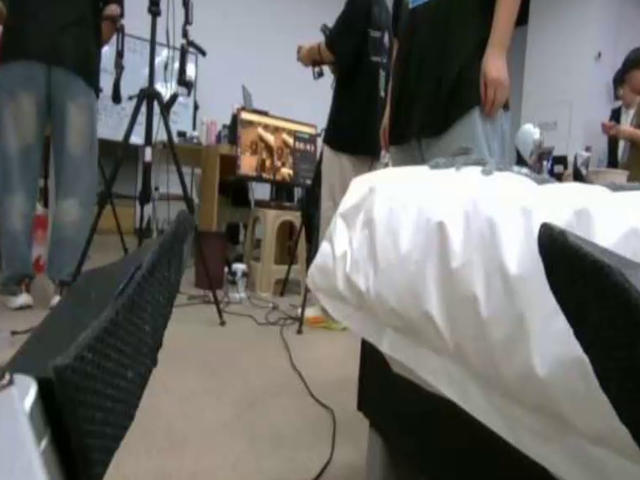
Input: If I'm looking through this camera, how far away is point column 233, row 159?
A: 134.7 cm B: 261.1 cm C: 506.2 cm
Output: B
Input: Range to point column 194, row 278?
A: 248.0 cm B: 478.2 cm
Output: A
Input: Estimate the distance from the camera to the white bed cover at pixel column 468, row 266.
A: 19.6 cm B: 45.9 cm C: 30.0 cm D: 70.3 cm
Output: B
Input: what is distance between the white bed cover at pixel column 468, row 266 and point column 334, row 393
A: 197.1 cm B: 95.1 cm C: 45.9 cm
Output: B
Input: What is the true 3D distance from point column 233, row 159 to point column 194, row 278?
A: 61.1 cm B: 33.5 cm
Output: A
